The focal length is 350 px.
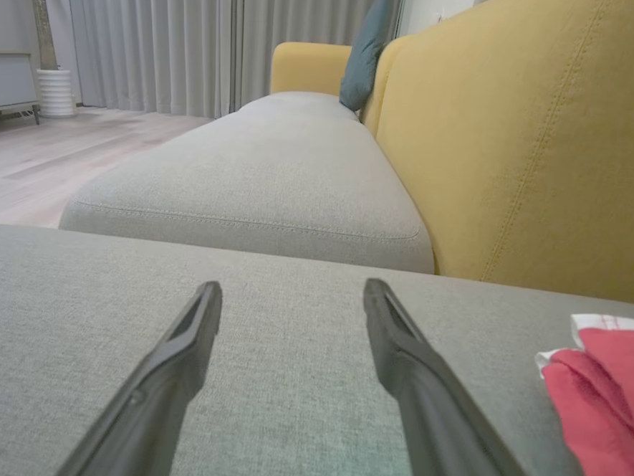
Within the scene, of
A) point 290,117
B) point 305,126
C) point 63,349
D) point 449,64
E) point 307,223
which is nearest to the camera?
point 63,349

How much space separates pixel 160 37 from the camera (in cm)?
326.4

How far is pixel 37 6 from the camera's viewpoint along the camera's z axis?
101.91 inches

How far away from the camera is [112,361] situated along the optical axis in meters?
0.165

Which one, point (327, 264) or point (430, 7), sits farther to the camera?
point (430, 7)

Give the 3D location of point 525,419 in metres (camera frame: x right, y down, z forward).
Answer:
(0.099, 0.087, 0.168)

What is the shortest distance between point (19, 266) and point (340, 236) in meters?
0.345

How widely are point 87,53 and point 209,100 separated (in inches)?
49.86

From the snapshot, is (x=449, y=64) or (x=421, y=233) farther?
(x=449, y=64)

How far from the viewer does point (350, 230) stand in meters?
0.481

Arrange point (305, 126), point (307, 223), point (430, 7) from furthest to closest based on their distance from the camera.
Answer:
1. point (430, 7)
2. point (305, 126)
3. point (307, 223)

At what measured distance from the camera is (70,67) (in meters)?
3.248

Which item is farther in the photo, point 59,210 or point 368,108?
point 368,108

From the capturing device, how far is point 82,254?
272 mm

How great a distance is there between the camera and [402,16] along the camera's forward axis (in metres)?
3.039

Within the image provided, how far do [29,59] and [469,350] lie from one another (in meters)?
3.329

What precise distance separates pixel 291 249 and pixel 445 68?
17.98 inches

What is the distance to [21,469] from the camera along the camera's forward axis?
0.112m

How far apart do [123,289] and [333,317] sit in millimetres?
142

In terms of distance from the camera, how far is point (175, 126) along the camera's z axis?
292.5cm

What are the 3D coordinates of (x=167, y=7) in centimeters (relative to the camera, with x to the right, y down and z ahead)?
(-134.6, -207.3, 317.0)

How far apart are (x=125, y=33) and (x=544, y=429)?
163.27 inches

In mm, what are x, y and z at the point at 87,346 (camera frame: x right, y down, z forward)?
(-120, 57, 171)
